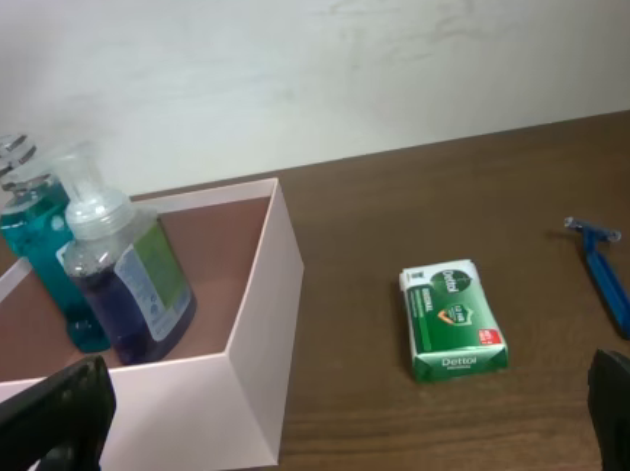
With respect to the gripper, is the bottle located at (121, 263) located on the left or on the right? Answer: Left.
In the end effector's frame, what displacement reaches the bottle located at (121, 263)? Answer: Left: 14.9 centimetres, down: 9.5 centimetres and forward: 20.1 centimetres.
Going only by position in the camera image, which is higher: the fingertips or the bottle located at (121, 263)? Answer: The bottle located at (121, 263).
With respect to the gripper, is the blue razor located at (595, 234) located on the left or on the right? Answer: Right.
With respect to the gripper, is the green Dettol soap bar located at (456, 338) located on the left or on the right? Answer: Right.
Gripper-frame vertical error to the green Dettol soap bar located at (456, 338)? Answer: Down: 12.1 centimetres.
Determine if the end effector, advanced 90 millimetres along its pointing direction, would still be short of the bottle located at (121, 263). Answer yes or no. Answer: Yes.
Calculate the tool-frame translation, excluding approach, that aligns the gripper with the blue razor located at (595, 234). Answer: Right: 20.4 centimetres and down: 10.3 centimetres.
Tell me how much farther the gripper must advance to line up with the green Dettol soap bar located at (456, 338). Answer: 15.8 centimetres.
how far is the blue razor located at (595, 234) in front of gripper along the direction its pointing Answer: 26.2 centimetres.
